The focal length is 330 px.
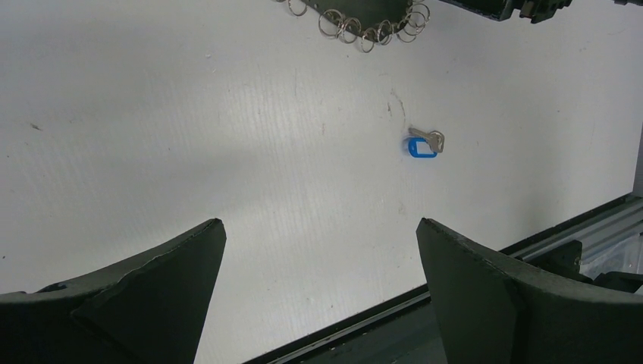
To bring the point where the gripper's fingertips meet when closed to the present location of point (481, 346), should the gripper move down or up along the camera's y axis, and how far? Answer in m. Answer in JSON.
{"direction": "down", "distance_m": 0.027}

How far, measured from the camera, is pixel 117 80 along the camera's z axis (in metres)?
0.250

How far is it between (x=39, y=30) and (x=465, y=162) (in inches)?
16.66

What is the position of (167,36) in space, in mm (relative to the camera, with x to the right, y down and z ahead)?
(-125, -117, 256)

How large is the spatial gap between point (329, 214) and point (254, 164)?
0.097 meters

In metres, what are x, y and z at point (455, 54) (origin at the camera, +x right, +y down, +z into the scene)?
(0.146, -0.147, 0.367)

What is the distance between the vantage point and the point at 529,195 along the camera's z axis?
0.475 m

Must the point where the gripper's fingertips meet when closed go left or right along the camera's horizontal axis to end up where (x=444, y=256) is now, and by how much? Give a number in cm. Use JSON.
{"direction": "right", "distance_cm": 4.4}

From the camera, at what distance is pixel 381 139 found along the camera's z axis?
1.162 feet

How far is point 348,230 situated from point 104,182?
23.3cm

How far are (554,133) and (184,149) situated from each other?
487mm

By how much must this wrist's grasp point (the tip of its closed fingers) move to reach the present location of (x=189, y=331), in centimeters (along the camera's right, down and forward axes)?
(-4.4, 3.1, -3.9)

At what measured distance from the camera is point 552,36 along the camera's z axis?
1.381 feet

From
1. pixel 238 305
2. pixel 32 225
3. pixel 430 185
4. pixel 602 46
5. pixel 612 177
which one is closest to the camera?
pixel 32 225

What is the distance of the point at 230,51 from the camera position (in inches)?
10.90

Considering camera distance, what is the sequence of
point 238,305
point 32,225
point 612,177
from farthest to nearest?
point 612,177
point 238,305
point 32,225

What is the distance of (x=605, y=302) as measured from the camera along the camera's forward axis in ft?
0.171

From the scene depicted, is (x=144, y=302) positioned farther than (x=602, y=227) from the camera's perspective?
No

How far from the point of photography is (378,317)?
41.5 cm

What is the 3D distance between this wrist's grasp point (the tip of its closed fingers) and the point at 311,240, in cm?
20.3

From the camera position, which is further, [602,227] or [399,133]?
[602,227]

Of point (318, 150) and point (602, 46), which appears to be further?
point (602, 46)

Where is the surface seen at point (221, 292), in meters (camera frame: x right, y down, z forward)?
(-0.102, 0.105, 0.322)

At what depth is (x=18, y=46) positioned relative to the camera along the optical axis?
22.4cm

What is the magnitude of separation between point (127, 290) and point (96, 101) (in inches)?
9.13

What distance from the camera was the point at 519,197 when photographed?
46.7 centimetres

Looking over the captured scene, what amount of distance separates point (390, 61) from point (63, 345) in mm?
339
